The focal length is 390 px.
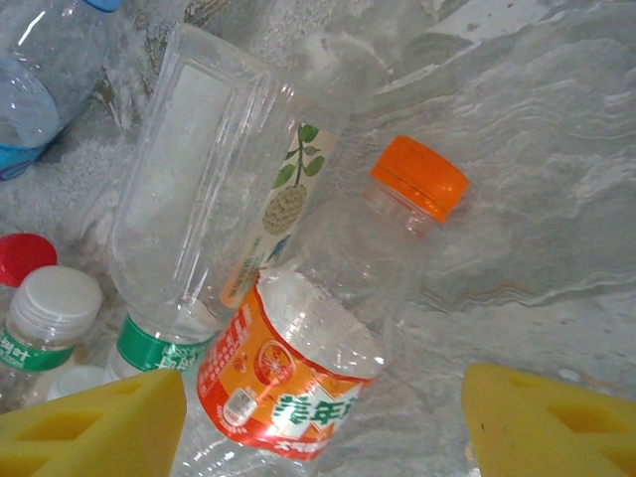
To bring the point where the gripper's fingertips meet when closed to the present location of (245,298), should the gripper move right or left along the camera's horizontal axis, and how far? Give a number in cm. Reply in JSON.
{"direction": "left", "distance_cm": 2.7}

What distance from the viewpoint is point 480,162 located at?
0.464 feet

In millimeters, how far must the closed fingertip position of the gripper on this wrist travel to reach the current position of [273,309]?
37

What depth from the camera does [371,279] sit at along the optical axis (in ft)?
0.53

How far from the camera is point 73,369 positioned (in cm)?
21.3

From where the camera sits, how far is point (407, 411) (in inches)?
6.20

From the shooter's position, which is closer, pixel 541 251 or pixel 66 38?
pixel 541 251

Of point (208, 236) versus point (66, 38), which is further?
point (66, 38)

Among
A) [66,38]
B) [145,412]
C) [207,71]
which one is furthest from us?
[66,38]

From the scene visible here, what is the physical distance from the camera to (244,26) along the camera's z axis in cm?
18.7

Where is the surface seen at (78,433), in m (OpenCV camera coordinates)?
(-0.045, 0.036, 0.071)

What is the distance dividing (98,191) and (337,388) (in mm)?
205

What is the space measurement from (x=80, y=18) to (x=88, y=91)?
4.5cm

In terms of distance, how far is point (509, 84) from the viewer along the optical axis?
136 millimetres

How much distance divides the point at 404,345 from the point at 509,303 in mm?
43

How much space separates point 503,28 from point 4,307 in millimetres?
377

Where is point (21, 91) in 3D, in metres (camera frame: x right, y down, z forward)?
(-0.164, -0.081, 0.212)

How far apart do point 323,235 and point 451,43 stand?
0.297 ft

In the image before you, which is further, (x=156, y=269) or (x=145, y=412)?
(x=156, y=269)

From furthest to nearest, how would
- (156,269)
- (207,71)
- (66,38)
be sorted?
(66,38) > (156,269) > (207,71)

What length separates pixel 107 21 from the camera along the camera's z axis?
21.0 cm

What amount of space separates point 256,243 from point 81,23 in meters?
0.16

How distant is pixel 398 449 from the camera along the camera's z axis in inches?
6.30

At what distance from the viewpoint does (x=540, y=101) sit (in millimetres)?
132

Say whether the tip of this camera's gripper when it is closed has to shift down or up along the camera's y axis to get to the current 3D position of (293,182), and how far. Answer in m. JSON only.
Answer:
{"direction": "up", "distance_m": 0.056}

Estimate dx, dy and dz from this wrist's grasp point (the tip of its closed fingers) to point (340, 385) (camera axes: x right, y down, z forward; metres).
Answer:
(0.005, 0.010, 0.026)

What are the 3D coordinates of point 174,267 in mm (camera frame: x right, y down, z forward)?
(-54, 11, 145)
